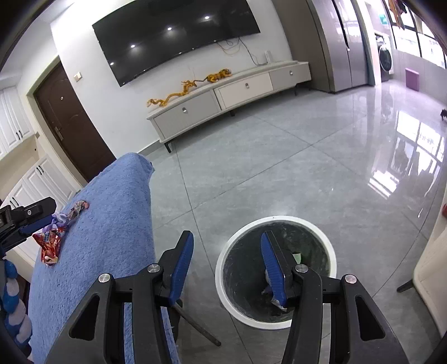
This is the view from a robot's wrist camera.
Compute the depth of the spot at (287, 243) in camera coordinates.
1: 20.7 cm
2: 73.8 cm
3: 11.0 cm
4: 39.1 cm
4
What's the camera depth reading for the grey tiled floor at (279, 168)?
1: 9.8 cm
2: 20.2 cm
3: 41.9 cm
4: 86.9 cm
4
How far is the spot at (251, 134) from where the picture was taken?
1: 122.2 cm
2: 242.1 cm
1
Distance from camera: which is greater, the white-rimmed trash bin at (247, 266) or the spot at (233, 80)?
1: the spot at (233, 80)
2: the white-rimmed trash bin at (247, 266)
1
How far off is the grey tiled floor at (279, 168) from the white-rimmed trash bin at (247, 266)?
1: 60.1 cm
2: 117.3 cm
1
